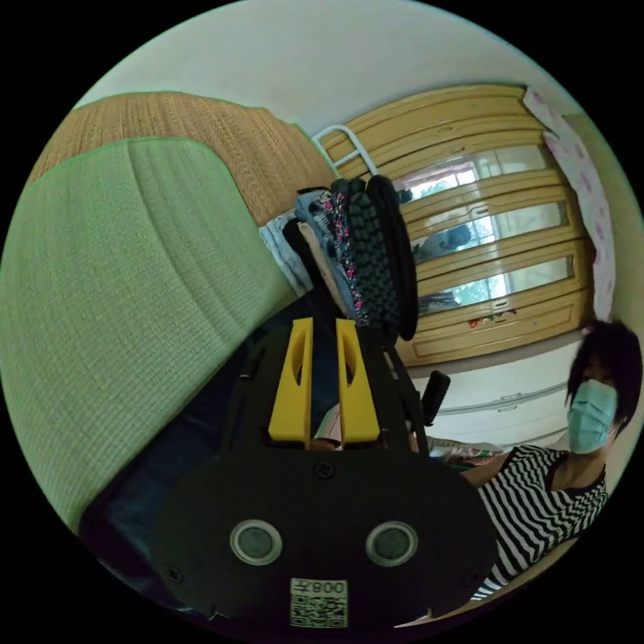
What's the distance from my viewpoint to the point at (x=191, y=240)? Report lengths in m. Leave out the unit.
0.298
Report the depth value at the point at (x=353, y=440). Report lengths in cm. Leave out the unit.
6.3
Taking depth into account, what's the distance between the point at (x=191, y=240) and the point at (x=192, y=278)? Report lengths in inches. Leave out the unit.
3.3
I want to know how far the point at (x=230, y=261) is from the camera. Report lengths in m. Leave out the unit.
0.372
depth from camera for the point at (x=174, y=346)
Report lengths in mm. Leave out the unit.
252
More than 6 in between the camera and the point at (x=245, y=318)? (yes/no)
Yes.
